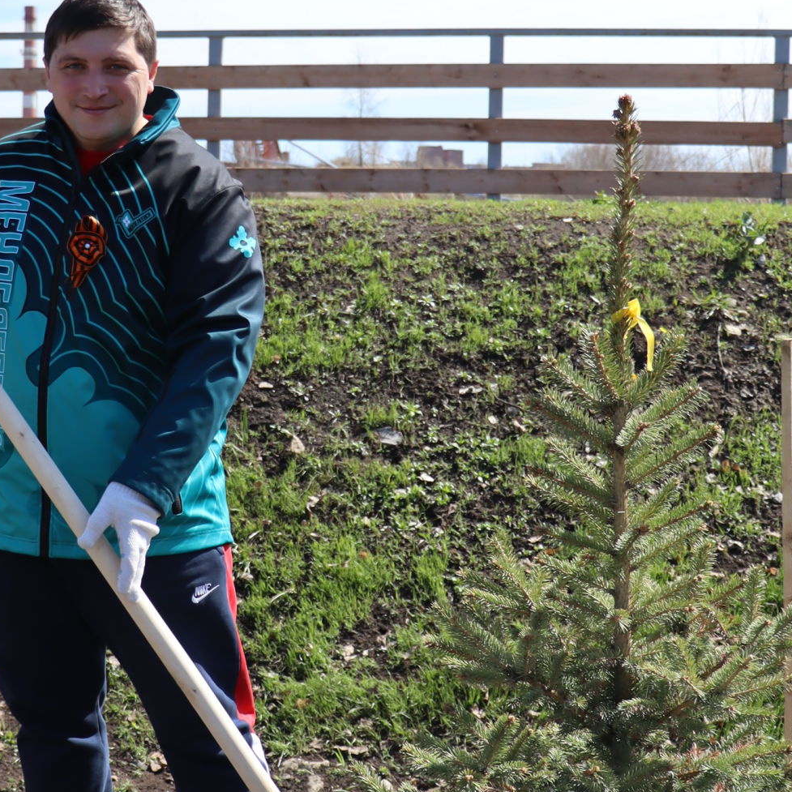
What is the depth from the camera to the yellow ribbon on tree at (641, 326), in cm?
295.5
